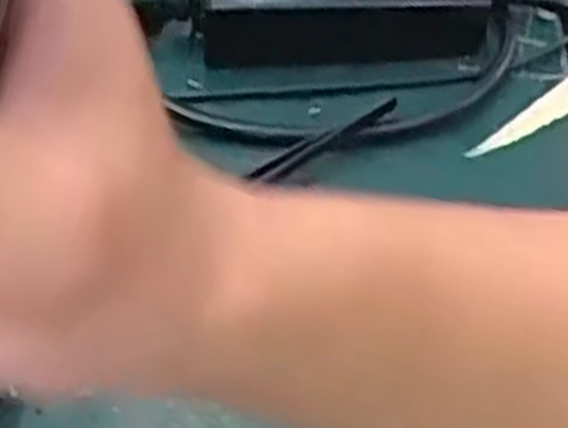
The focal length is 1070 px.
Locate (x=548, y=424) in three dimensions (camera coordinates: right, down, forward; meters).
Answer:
(0.068, 0.054, 0.273)

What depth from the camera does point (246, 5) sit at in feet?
1.355

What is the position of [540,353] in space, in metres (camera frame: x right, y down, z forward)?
(0.064, 0.035, 0.264)

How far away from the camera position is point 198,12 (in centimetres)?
42.2

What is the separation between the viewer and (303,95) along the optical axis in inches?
16.48

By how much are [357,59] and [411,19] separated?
0.027 meters

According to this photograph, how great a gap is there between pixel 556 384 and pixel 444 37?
0.201 meters

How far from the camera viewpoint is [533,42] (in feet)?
1.463

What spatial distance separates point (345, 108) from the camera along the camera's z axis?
0.411m

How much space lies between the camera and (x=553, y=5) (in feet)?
1.488

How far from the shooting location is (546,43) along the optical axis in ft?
1.465

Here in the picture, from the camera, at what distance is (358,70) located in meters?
0.426

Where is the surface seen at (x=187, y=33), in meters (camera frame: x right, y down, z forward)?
(-0.039, -0.072, 0.429)

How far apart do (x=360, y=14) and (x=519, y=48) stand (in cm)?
7.4

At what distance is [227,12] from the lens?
41.6 centimetres
